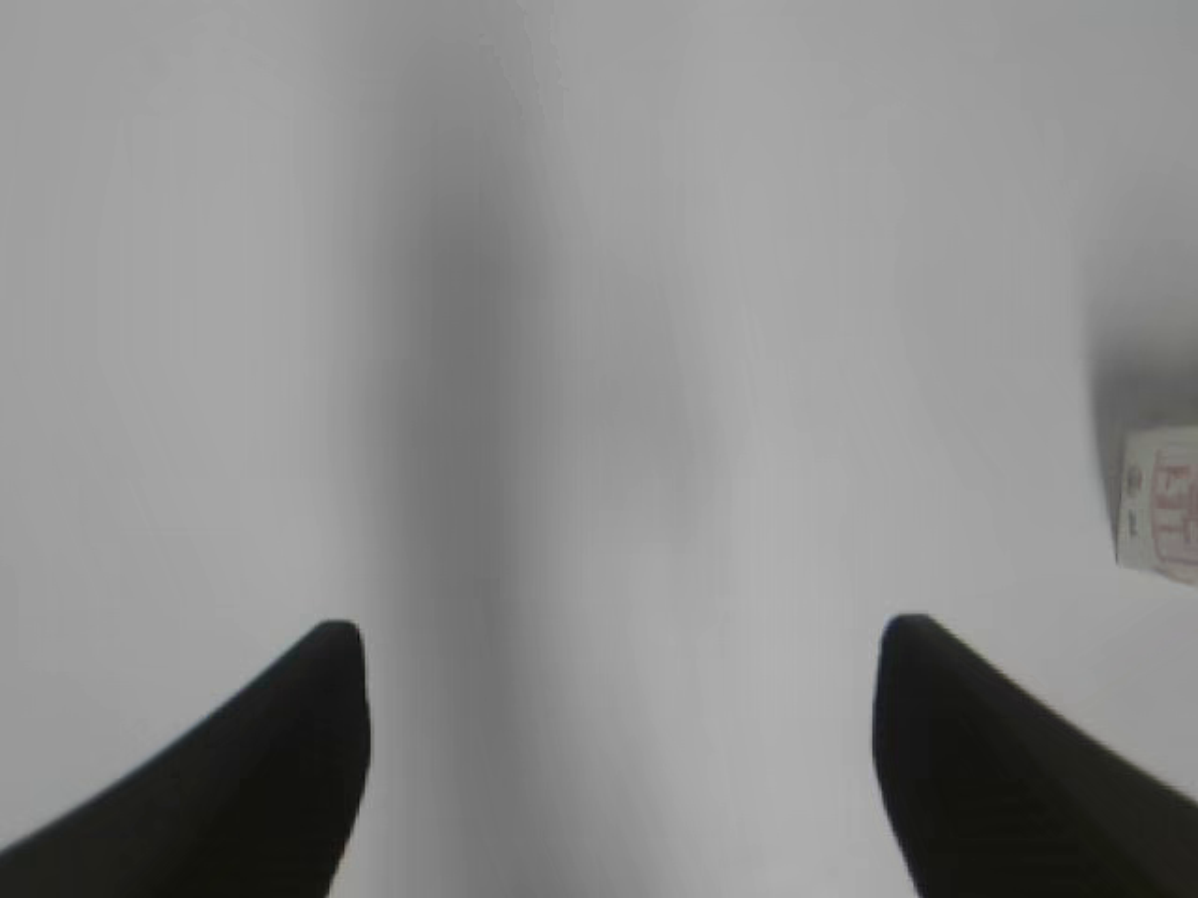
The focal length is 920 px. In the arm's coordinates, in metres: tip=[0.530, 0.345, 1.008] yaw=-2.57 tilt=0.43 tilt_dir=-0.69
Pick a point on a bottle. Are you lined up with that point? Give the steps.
Bottle: pixel (1159, 500)
Going straight down, the gripper lands at: (691, 536)
Offset right in the image ≈ 0.154 m
Offset up in the image ≈ 0.018 m
Image right, in the arm's axes = (cos(yaw), sin(yaw)) = (cos(-2.57), sin(-2.57)) = (-0.841, -0.541)
Image up, in the arm's axes = (-sin(yaw), cos(yaw)) = (0.541, -0.841)
Move = offset right · image right + offset up · image up = 0.154 · (-0.841, -0.541) + 0.018 · (0.541, -0.841) = (-0.120, -0.098) m
Goal = tip + move = (0.530, 0.345) + (-0.120, -0.098) = (0.410, 0.247) m
Length of the move = √((-0.120)² + (-0.098)²) = 0.155 m
Lined up (within 0.02 m)? 0.155 ≥ 0.02, so no
